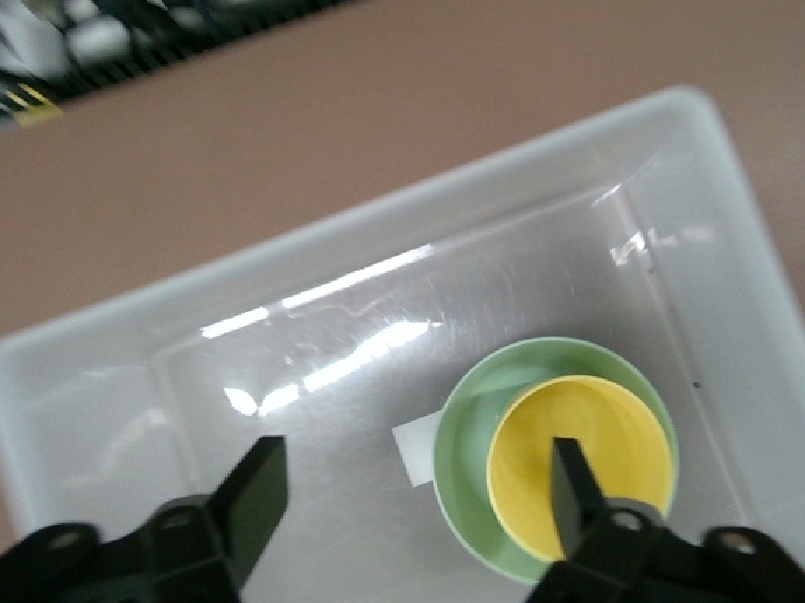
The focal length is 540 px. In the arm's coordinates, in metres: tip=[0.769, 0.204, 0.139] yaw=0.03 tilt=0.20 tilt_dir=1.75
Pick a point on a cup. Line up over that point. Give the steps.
Cup: at (616, 421)
Where the gripper would land: (439, 420)
Offset right in the image ≈ 0.082 m
Offset up in the image ≈ 0.002 m
Image right, in the arm's axes = (cos(yaw), sin(yaw)) = (cos(0.03), sin(0.03)) = (1.000, 0.030)
Image up, in the arm's axes = (-sin(yaw), cos(yaw)) = (-0.030, 1.000)
Move = offset right × image right + offset up × image up = 0.082 × (1.000, 0.030) + 0.002 × (-0.030, 1.000) = (0.082, 0.004) m
New position = tip + move = (0.769, 0.204) + (0.082, 0.004) = (0.851, 0.208) m
Length of the move = √(0.082² + 0.004²) = 0.082 m
Lined up already (within 0.02 m)? 0.082 ≥ 0.02, so no
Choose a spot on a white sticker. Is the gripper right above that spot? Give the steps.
White sticker: at (417, 448)
Where the gripper would land: (439, 420)
Offset right in the image ≈ -0.016 m
Offset up in the image ≈ -0.023 m
Image right, in the arm's axes = (cos(yaw), sin(yaw)) = (cos(0.03), sin(0.03)) = (1.000, 0.030)
Image up, in the arm's axes = (-sin(yaw), cos(yaw)) = (-0.030, 1.000)
Move = offset right × image right + offset up × image up = -0.016 × (1.000, 0.030) + (-0.023) × (-0.030, 1.000) = (-0.015, -0.023) m
New position = tip + move = (0.769, 0.204) + (-0.015, -0.023) = (0.754, 0.181) m
Length of the move = √((-0.015)² + (-0.023)²) = 0.027 m
Lined up (within 0.02 m)? 0.027 ≥ 0.02, so no
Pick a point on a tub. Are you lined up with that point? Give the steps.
Tub: at (84, 395)
Where the gripper would land: (439, 420)
Offset right in the image ≈ -0.177 m
Offset up in the image ≈ 0.015 m
Image right, in the arm's axes = (cos(yaw), sin(yaw)) = (cos(0.03), sin(0.03)) = (1.000, 0.030)
Image up, in the arm's axes = (-sin(yaw), cos(yaw)) = (-0.030, 1.000)
Move = offset right × image right + offset up × image up = -0.177 × (1.000, 0.030) + 0.015 × (-0.030, 1.000) = (-0.177, 0.010) m
New position = tip + move = (0.769, 0.204) + (-0.177, 0.010) = (0.592, 0.214) m
Length of the move = √((-0.177)² + 0.010²) = 0.177 m
Lined up (within 0.02 m)? 0.177 ≥ 0.02, so no
